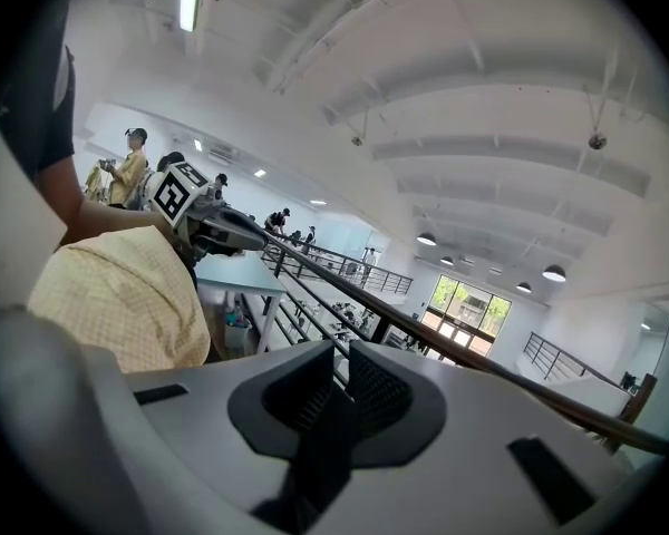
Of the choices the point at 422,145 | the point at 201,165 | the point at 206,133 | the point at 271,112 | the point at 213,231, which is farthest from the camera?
the point at 201,165

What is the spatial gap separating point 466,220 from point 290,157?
5.213 meters

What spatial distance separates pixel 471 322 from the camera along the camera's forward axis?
5.788m

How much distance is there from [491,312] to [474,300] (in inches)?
36.44

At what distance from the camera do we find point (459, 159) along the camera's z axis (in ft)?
8.344

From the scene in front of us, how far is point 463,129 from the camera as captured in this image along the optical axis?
1864 millimetres

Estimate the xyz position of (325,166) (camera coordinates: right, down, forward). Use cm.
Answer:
(-23.0, -227.1, 342.8)

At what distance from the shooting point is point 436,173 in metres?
3.390

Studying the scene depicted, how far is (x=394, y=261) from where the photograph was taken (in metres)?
6.426

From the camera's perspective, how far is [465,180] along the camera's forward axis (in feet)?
10.038

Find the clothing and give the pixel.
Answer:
[120,301]

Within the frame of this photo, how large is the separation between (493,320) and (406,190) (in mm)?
6399

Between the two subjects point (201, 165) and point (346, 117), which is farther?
point (201, 165)

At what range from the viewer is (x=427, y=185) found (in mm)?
4089

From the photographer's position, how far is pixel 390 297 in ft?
20.868

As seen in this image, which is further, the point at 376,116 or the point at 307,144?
the point at 307,144

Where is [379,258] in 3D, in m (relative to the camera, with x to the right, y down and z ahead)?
(1.668, -0.345, 6.068)

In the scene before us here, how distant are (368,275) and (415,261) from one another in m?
2.565
